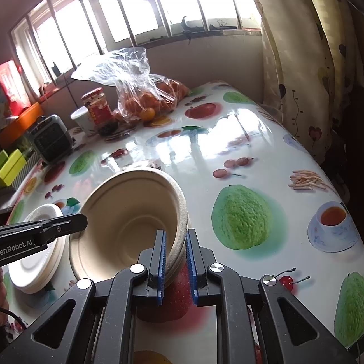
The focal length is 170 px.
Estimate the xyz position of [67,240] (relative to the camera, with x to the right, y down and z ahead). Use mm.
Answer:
(-183, 91, 220)

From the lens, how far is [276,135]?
26.9cm

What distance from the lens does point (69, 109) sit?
24.79 inches

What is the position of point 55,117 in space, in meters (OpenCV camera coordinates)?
(-0.364, -0.197, 0.377)

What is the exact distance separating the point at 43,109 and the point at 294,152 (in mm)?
975

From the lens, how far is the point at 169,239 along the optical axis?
16.0cm

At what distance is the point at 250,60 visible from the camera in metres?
0.51

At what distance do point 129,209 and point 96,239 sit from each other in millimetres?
50

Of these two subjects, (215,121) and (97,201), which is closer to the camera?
(97,201)

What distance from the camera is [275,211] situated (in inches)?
7.15

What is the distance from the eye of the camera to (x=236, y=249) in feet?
0.55

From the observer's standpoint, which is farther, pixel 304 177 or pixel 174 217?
pixel 304 177

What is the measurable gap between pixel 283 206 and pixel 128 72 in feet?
1.66

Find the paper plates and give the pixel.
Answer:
(40, 255)

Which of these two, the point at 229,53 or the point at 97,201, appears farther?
the point at 229,53

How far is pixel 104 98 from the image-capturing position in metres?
0.40

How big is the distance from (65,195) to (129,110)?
0.28 meters

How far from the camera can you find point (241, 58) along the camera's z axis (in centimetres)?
51.5
